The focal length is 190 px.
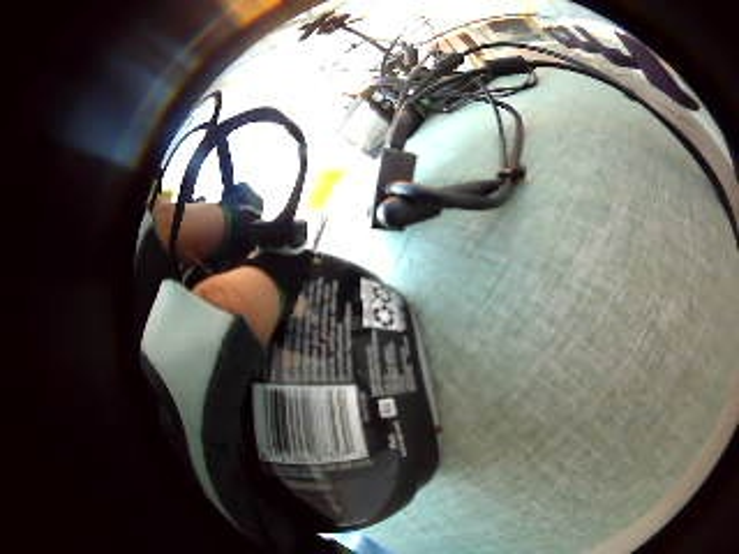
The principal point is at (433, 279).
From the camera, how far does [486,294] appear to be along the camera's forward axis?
60 mm

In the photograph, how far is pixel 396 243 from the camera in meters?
0.123

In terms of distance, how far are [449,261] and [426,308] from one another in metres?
0.023

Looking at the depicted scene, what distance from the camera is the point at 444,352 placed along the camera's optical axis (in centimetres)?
6.8

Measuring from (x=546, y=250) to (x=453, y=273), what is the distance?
0.038 m

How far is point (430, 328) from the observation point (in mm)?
79

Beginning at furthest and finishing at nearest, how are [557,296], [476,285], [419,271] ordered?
[419,271], [476,285], [557,296]

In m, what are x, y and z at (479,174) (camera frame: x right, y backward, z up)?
(0.022, -0.080, 0.050)

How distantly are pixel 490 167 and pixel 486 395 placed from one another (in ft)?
0.298

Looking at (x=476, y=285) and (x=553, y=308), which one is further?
(x=476, y=285)

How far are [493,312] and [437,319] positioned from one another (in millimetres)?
27

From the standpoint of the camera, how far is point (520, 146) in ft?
0.191

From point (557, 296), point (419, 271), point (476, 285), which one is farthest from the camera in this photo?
point (419, 271)

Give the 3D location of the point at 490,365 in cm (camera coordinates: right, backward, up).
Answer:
(1.7, -5.1, -2.6)

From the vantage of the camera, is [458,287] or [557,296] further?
[458,287]

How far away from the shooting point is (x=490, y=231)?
0.212 feet

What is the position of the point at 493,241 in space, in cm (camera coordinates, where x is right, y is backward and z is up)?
(2.1, -6.3, 1.3)

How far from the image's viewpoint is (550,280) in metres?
0.043

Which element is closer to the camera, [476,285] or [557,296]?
[557,296]

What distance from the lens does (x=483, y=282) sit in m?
0.062

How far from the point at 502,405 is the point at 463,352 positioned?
0.075 ft

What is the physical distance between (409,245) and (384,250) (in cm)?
3.3

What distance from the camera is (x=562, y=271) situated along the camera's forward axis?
0.135 ft
